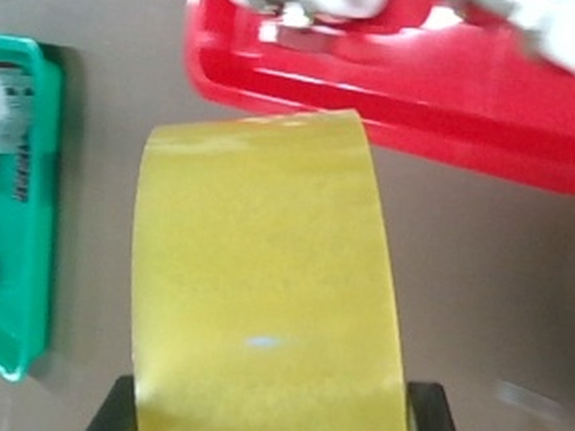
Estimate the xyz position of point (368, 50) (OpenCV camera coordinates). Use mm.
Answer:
(48, -98, 448)

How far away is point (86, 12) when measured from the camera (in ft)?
2.268

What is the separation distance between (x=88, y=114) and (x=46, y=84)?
0.174 ft

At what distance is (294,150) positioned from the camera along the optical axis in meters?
0.154

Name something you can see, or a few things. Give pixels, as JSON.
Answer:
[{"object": "yellow band", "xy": [268, 348]}]

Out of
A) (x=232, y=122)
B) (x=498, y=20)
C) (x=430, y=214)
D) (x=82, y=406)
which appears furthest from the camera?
(x=82, y=406)

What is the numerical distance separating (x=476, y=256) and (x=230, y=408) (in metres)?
0.292

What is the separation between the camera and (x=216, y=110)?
1.848 feet

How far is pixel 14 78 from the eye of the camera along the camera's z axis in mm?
738

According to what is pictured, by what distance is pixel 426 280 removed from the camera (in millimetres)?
435

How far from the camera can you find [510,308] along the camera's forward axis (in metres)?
0.396

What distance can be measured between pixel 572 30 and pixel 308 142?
201 millimetres

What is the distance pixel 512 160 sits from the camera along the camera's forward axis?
0.360 m

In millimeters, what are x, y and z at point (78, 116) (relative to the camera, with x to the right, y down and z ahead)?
(-190, -91, 713)

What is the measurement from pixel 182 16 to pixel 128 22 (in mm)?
76

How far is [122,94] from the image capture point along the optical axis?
2.153 feet

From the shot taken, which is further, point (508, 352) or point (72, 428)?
point (72, 428)

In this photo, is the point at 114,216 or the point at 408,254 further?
the point at 114,216
